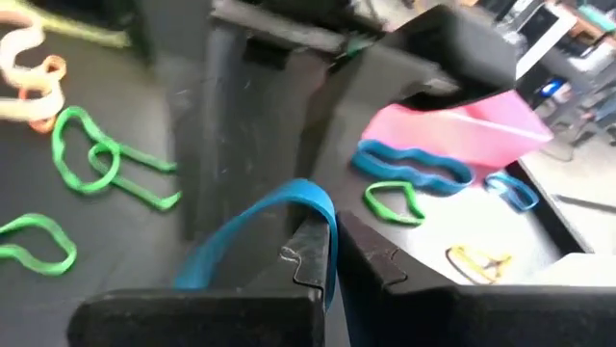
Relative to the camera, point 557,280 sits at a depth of 21.1 centimetres.
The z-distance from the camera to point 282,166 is 28.7 centimetres.
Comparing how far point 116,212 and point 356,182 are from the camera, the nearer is point 116,212.
